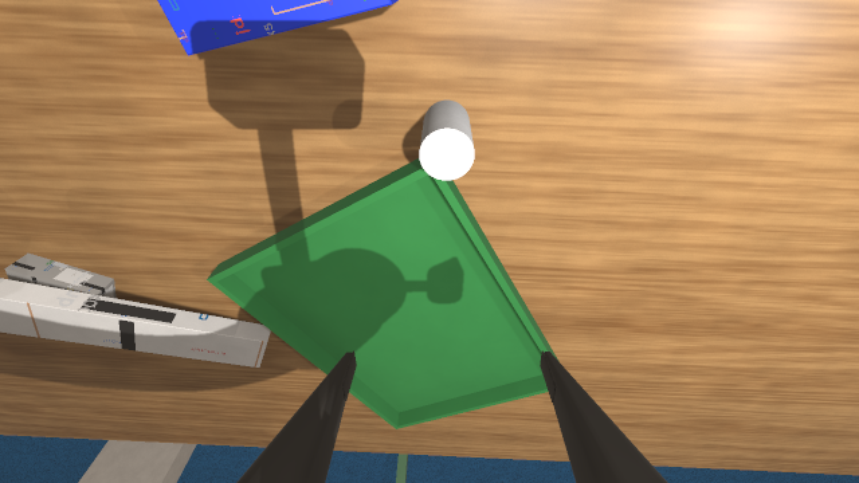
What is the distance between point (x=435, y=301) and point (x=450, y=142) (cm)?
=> 18.6
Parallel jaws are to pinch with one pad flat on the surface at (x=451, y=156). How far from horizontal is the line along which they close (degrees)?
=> 90
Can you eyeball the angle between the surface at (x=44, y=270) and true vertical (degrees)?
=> 0
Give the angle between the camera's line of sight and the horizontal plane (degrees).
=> 53
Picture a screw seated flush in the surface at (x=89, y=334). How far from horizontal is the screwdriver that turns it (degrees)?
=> 82
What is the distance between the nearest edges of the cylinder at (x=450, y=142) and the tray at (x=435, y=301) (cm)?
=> 0.4
